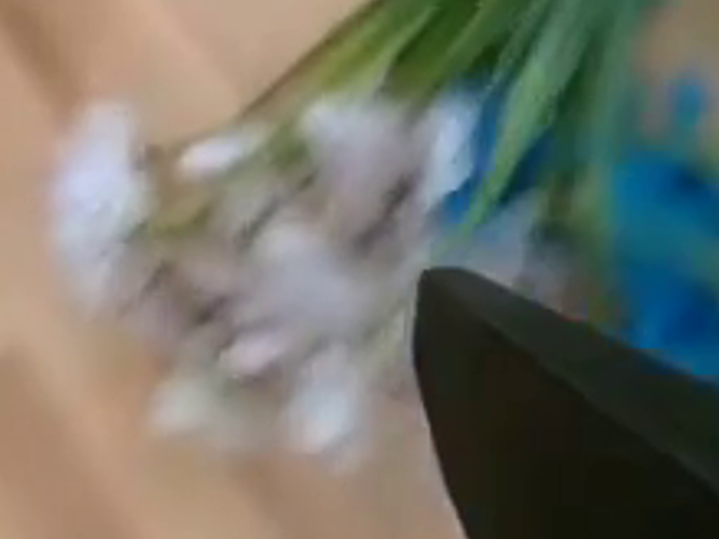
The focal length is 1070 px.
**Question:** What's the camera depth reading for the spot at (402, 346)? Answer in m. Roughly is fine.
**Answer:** 0.19 m

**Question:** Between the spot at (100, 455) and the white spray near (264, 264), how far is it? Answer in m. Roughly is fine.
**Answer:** 0.08 m

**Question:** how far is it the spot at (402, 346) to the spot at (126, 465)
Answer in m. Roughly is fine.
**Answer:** 0.11 m

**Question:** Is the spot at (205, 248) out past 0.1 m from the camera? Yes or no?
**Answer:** Yes

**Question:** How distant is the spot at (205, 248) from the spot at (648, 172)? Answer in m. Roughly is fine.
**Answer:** 0.09 m

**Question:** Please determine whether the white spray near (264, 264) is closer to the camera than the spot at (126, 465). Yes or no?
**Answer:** Yes

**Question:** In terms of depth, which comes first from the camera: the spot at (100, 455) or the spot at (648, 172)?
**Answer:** The spot at (648, 172)

